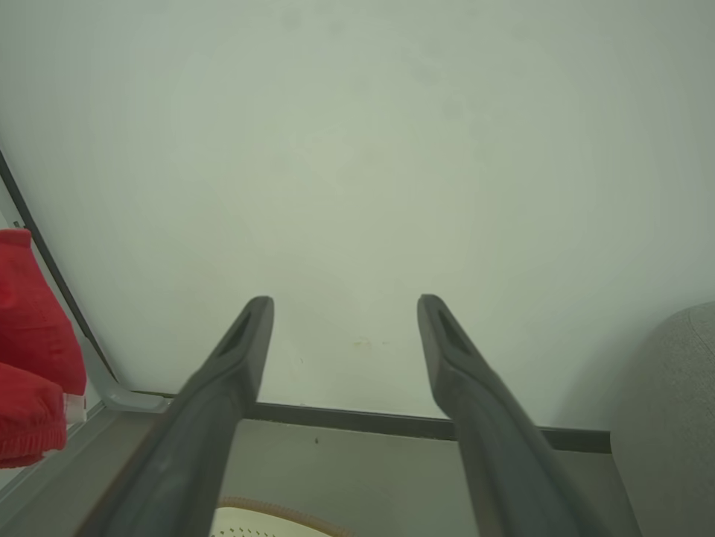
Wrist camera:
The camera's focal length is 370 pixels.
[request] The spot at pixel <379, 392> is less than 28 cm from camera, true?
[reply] No
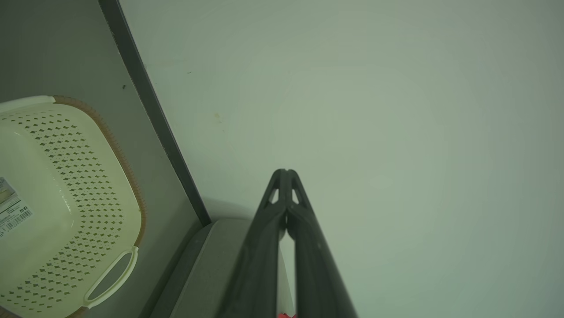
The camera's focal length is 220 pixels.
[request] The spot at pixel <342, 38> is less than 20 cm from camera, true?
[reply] No
